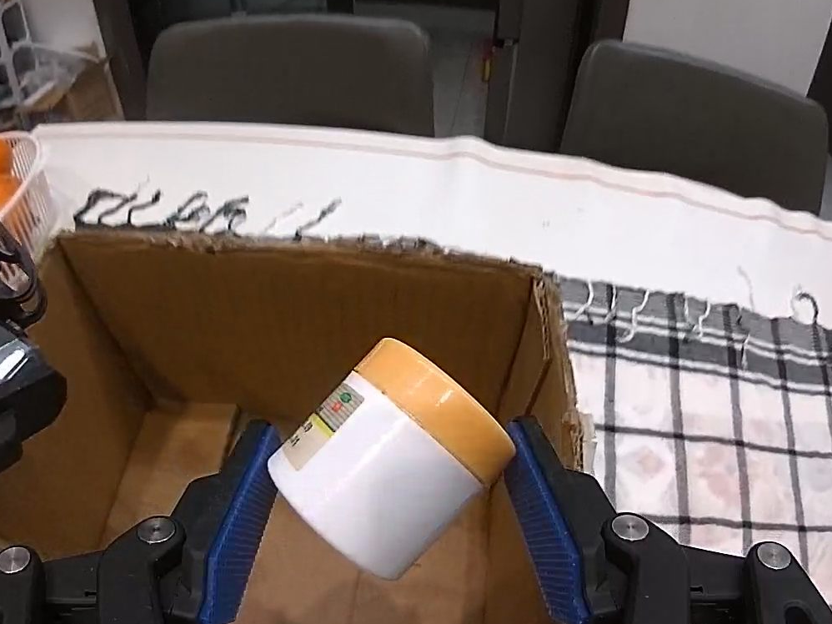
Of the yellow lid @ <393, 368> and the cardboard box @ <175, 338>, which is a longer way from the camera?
the cardboard box
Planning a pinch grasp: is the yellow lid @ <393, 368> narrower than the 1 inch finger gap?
yep
